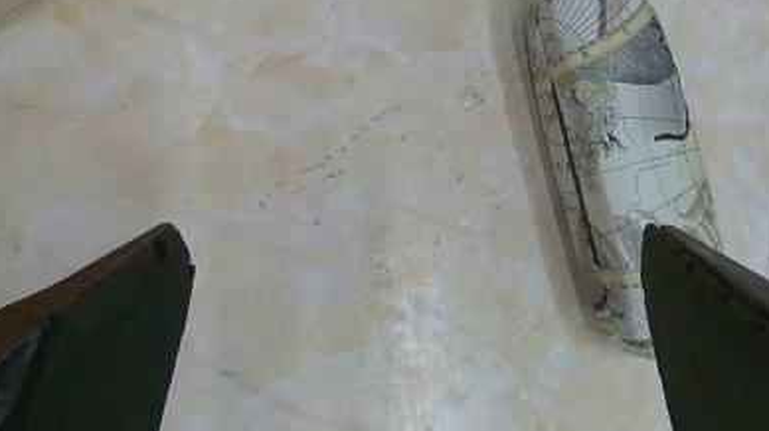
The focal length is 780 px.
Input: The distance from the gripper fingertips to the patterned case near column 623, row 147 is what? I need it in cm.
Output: roughly 16.8 cm
